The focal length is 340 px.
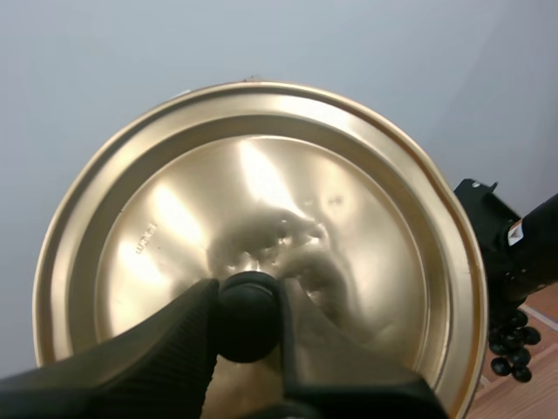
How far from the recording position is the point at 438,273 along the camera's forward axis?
0.131 m

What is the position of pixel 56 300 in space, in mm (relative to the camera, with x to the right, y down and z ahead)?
(-92, 37, 135)

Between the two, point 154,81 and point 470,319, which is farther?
point 154,81

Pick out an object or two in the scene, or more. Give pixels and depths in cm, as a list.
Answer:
- lid (261, 200): 14.1 cm

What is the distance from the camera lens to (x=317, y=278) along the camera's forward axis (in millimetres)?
138

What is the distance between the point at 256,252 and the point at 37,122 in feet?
1.029

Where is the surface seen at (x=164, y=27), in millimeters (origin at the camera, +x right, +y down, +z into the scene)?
(-118, -177, 329)

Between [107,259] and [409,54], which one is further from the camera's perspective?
[409,54]

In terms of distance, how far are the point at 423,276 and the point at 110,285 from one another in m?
0.130

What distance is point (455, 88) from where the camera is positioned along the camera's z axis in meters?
0.478

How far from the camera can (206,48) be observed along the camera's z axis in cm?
35.1

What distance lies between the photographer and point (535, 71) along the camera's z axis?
1.682 ft

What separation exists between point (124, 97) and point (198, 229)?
0.883 feet

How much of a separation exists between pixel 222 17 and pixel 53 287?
1.003ft

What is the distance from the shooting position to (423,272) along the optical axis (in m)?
0.137

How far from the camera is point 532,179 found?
0.601m

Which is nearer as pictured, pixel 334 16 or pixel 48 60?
pixel 48 60

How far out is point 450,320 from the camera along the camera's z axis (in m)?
0.127
